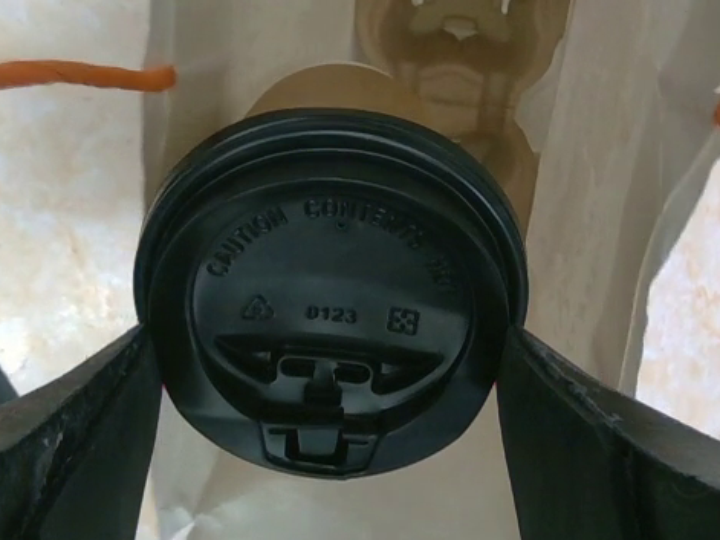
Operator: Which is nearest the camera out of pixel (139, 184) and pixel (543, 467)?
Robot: Pixel (543, 467)
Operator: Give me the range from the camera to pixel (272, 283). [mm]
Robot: 135 mm
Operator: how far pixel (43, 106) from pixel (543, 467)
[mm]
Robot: 316 mm
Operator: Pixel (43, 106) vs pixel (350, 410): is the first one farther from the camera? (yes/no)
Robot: Yes
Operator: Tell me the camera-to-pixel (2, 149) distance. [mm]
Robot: 329 mm
